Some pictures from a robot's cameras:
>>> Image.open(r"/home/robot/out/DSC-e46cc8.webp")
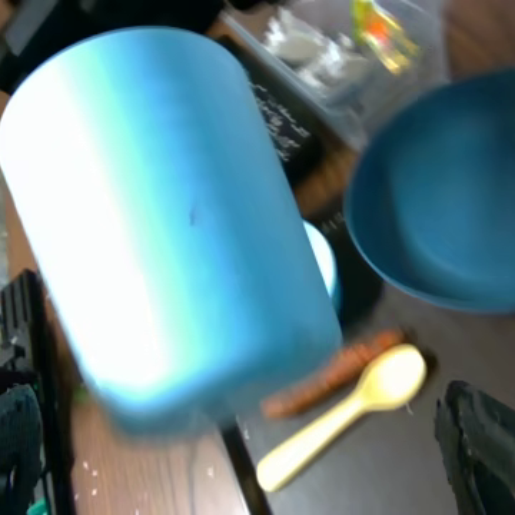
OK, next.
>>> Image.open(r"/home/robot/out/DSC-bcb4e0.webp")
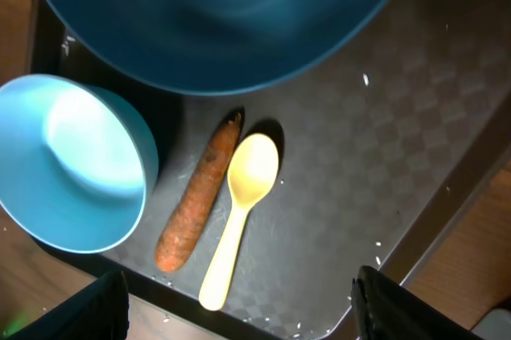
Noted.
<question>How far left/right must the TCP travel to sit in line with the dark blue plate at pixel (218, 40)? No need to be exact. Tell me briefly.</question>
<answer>From here, 1 centimeter to the left.</answer>
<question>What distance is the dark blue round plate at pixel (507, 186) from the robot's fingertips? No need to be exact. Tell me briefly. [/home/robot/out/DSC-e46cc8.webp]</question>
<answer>Roughly 36 centimeters.</answer>
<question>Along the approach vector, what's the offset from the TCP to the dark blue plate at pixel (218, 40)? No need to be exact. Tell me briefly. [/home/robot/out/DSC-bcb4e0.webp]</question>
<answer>14 centimeters in the pointing direction.</answer>
